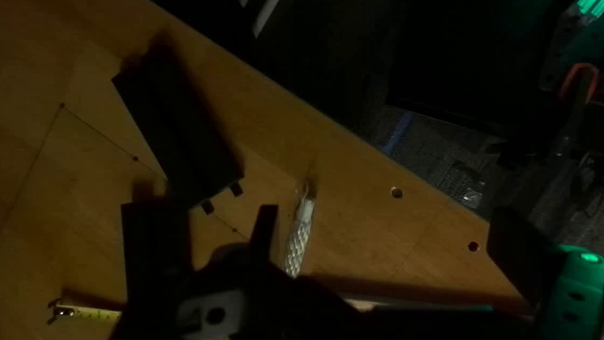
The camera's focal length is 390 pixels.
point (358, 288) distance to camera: 36.0 cm
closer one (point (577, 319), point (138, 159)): point (577, 319)
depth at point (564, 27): 38.3 cm
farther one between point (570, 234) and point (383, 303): point (570, 234)
